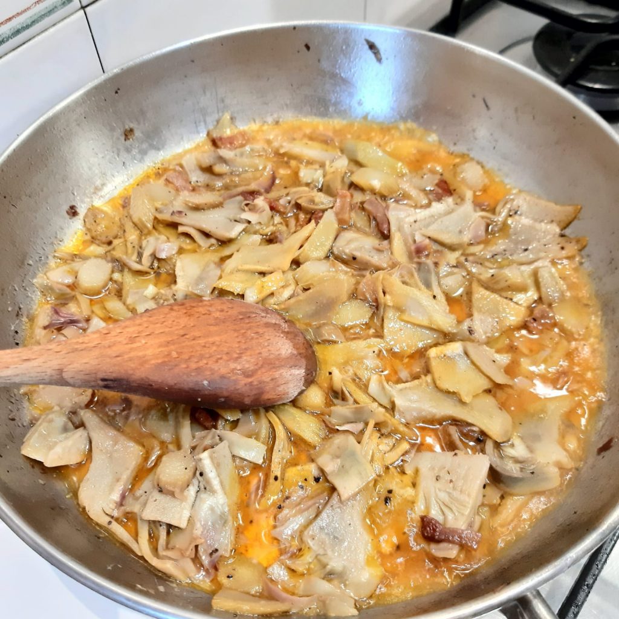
farther from viewpoint pixel (567,419) vs pixel (314,152):
Pixel (314,152)
farther from lens, the pale artichoke piece seen at (108,474) or pixel (164,214):
Pixel (164,214)
spatial distance the pale artichoke piece seen at (108,474) to the pink guanciale piece seen at (448,534):
138 millimetres
Euclidean pixel (314,152)–pixel (266,467):
178 millimetres
the pink guanciale piece seen at (448,534) camera depth:
317 millimetres
depth reading for pixel (266,467):
338 millimetres
